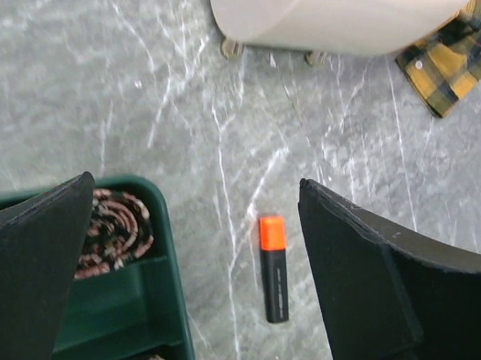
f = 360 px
**What's the biggest dimension of the marker at <272, 227>? In m, please. No need to be exact. Just the number.**
0.10

**Is the breadth of the marker at <272, 227> smaller than 0.04 m? Reply YES or NO.**
YES.

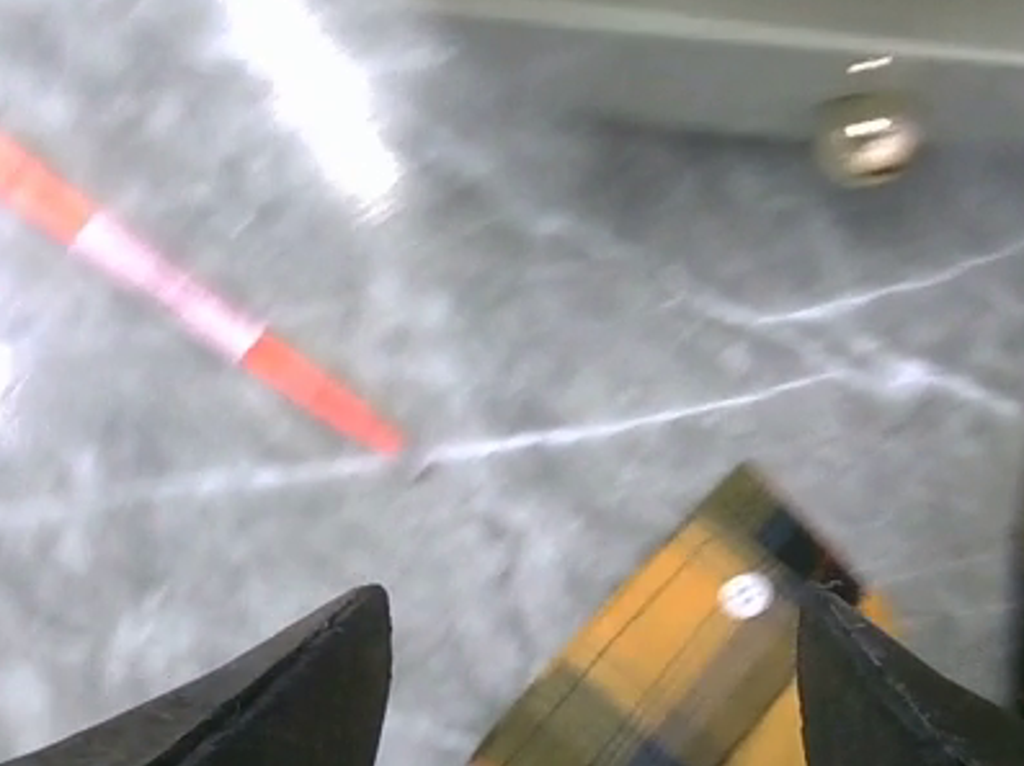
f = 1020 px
**Is the breadth of the chrome knob at <870, 137> smaller than 0.06 m? Reply YES or NO.**
YES.

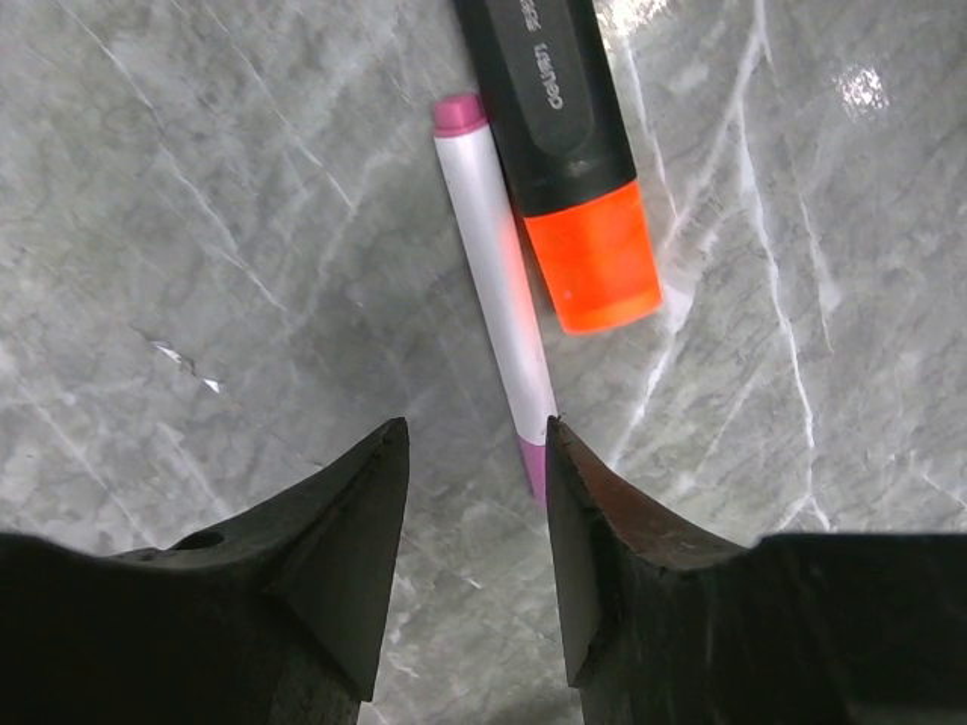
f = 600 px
**Is the breadth of the orange cap at <593, 245> smaller than 0.01 m? Reply YES or NO.**
NO.

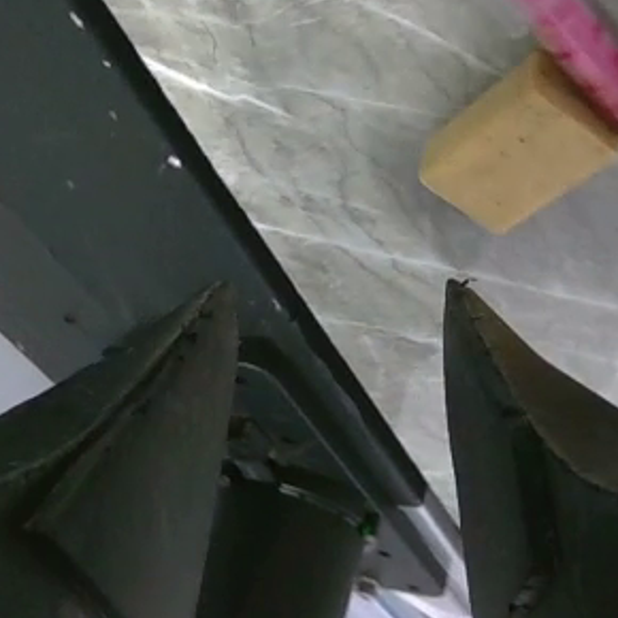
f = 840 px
**Is the breadth of the tan block at <527, 143> smaller than 0.01 m? Reply YES or NO.**
NO.

